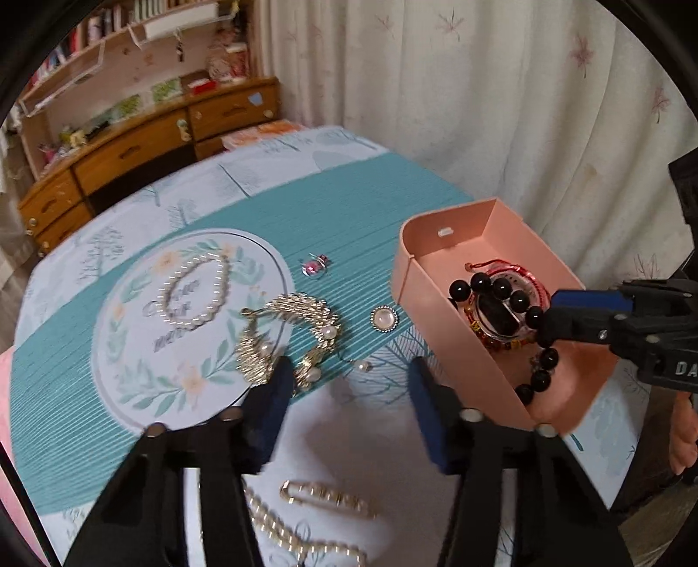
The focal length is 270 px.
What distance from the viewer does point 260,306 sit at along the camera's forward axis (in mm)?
192

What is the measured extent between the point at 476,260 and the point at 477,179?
0.917ft

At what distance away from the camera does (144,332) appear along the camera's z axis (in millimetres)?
173

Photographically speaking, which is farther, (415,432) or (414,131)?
(414,131)

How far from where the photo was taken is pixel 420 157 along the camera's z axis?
42.8cm

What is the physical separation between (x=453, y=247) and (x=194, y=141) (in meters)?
0.977

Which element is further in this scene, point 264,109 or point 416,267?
point 264,109

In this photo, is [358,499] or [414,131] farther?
[414,131]

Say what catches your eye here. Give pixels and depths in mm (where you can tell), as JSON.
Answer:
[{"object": "gold chain", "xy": [279, 527]}, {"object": "pearl bracelet", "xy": [196, 288]}, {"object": "round white brooch", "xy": [384, 318], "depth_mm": 185}, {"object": "small pink ring", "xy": [314, 267]}, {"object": "gold clip", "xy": [328, 497], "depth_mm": 116}]

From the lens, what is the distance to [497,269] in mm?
174

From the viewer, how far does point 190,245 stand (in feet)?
0.771

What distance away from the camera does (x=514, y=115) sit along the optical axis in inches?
10.76

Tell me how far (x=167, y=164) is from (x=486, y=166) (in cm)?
100.8

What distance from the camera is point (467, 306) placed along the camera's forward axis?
17.8cm

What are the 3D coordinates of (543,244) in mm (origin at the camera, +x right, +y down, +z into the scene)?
(165, -43, 178)

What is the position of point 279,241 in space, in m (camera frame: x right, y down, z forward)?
(-0.062, -0.050, 0.237)

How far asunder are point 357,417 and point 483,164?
17.36 inches

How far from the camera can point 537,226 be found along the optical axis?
12.25 inches
